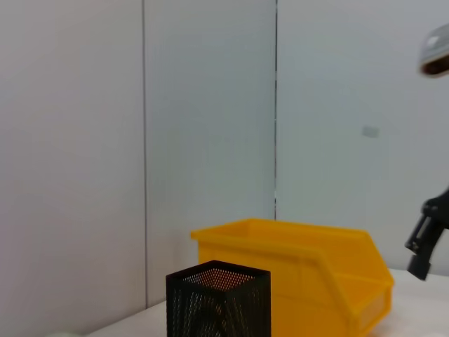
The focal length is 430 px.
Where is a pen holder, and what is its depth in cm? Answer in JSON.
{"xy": [218, 302], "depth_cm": 36.2}
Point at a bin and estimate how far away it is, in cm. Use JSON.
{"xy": [309, 281], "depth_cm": 46.0}
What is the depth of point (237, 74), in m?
0.812
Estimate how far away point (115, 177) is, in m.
0.576
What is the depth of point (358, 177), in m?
0.869
